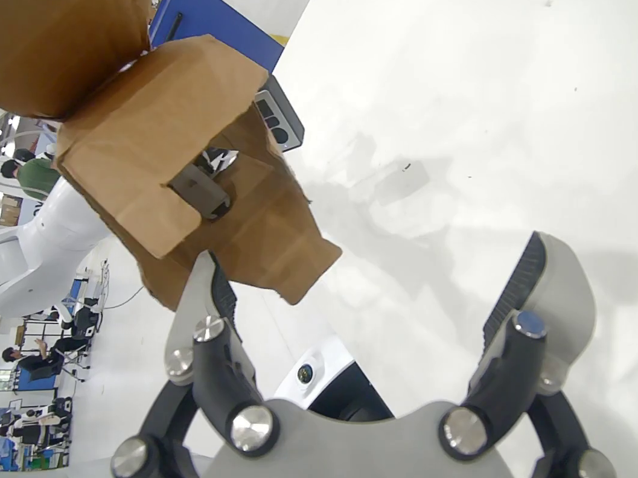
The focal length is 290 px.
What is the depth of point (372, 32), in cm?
43.6
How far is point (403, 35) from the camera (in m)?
0.391
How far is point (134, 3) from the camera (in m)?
0.107
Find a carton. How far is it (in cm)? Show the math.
Pixel: (138, 121)
Edges: (81, 193), (238, 53)
Apparent size = √((238 - 81)² + (193 - 53)²) = 210 px
Real size ≈ 8.0 cm
Distance from the camera = focal length · real size / apparent size = 290 · 8.0 / 210 = 11.0 cm
